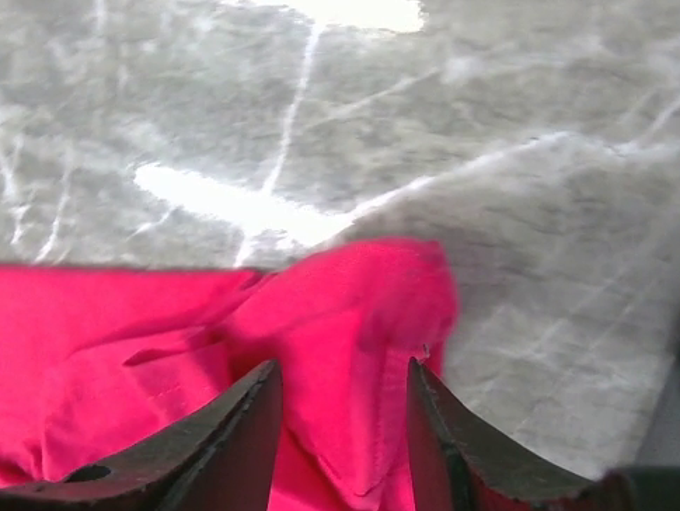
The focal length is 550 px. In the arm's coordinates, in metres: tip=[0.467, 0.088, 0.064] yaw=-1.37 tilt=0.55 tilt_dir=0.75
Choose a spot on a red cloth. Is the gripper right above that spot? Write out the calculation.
Red cloth: pixel (39, 371)
Spot straight below the gripper: (372, 331)
Offset right in the image ≈ -0.168 m
Offset up in the image ≈ -0.054 m
Image right, in the arm's axes = (cos(yaw), sin(yaw)) = (cos(-1.37), sin(-1.37)) = (0.199, -0.980)
Image up, in the arm's axes = (-sin(yaw), cos(yaw)) = (0.980, 0.199)
Move = offset right × image right + offset up × image up = -0.168 × (0.199, -0.980) + (-0.054) × (0.980, 0.199) = (-0.086, 0.154) m
New position = tip + move = (0.467, 0.088) + (-0.086, 0.154) = (0.381, 0.242) m
Distance to move = √((-0.086)² + 0.154²) = 0.176 m
Lined up (within 0.02 m)? 0.176 ≥ 0.02, so no
